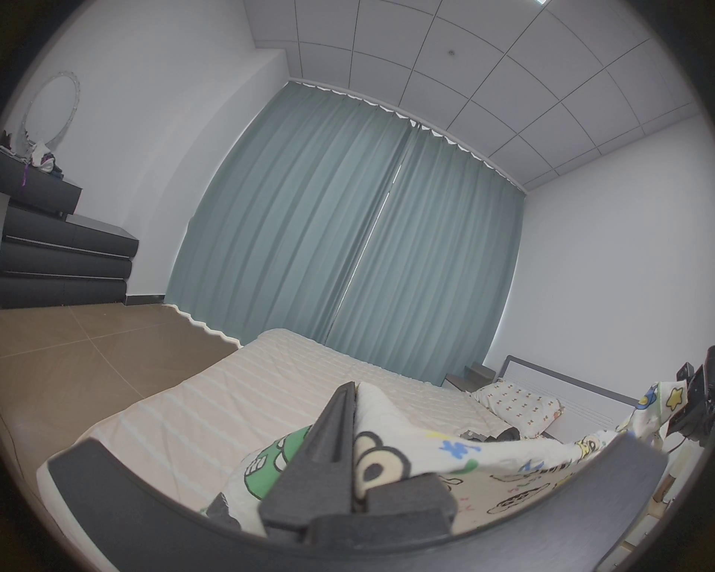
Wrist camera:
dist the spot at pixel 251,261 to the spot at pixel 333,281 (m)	0.742
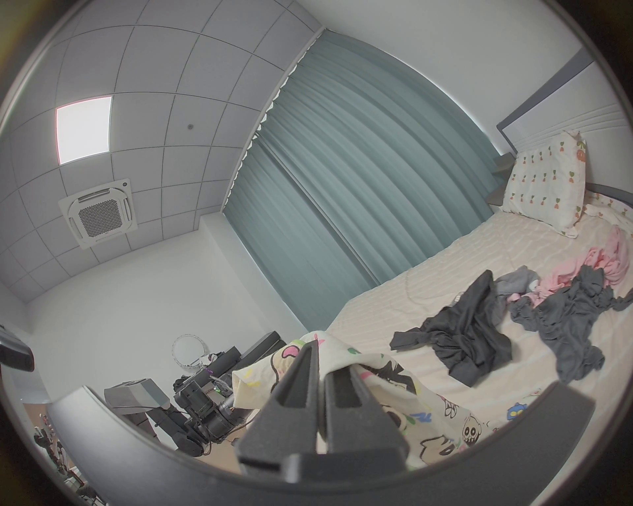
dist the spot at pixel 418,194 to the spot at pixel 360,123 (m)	0.857
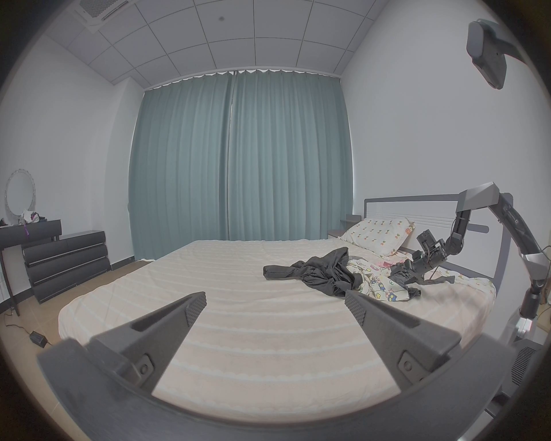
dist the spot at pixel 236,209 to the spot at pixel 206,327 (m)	1.524
